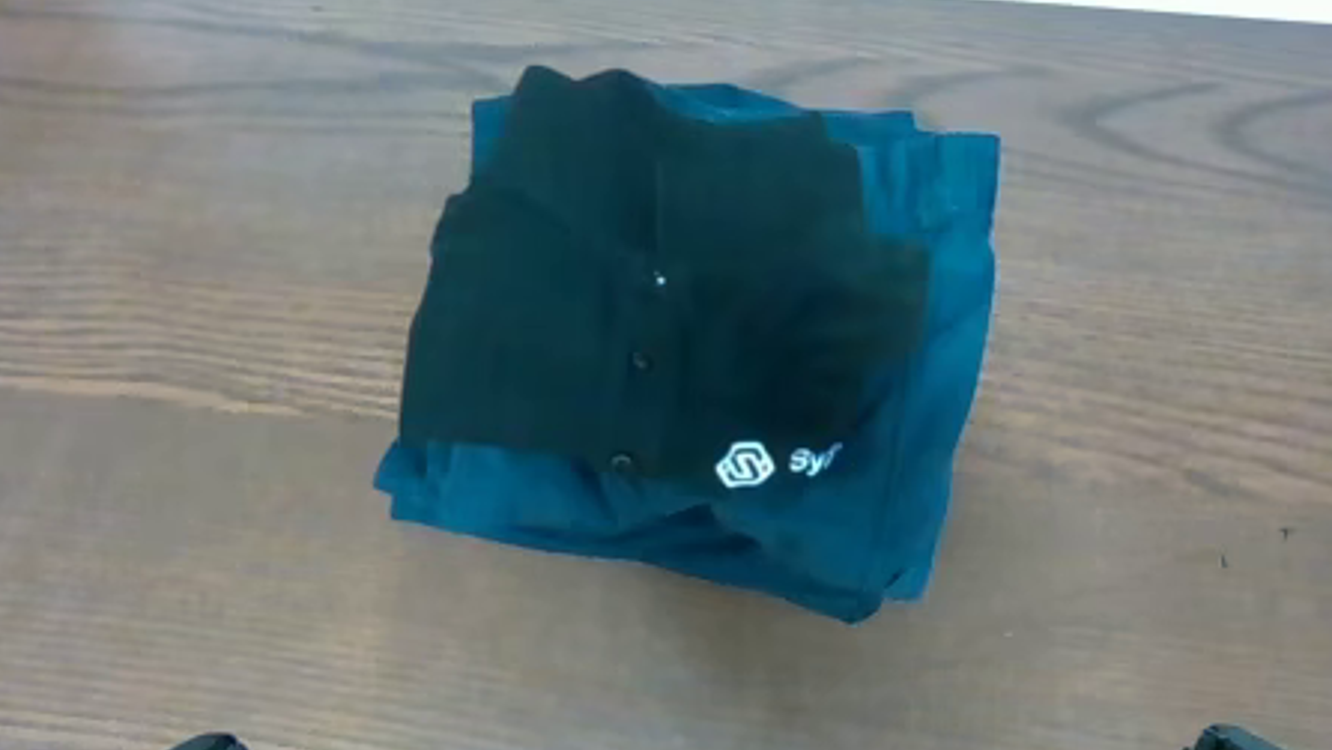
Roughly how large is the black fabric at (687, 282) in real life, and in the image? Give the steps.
Real span ~ 22.0 cm
Endpoints: (435, 245), (922, 317)
Span in the image = sqrt((922 - 435)**2 + (317 - 245)**2) = 492 px
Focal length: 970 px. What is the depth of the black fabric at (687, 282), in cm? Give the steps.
Depth = focal length * real span / span in the image = 970 * 22.0 / 492 = 43.4 cm
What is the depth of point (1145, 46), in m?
0.626
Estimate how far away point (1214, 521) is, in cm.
48.4
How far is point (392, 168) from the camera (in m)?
0.587
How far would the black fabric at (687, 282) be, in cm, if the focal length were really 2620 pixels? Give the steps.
Depth = focal length * real span / span in the image = 2620 * 22.0 / 492 = 117.2 cm
